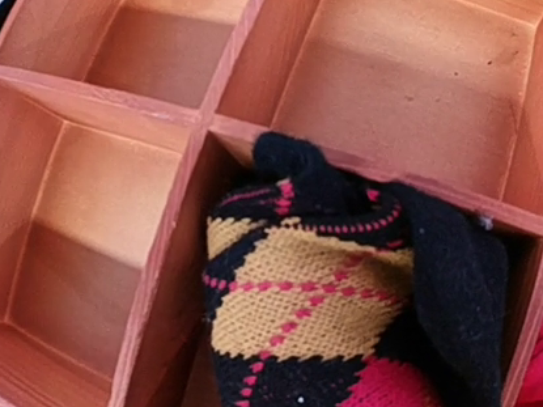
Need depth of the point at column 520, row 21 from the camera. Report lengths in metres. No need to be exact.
Roughly 0.13 m from the viewpoint.

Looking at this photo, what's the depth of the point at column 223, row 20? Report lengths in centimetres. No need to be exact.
Approximately 16 cm.

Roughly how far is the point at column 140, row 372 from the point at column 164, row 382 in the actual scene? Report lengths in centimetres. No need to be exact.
Just about 2 cm.

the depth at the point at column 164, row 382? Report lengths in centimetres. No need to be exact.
11 cm from the camera.

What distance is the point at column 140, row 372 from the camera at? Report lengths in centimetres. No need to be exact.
About 10 cm.

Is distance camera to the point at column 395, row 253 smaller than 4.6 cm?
nope

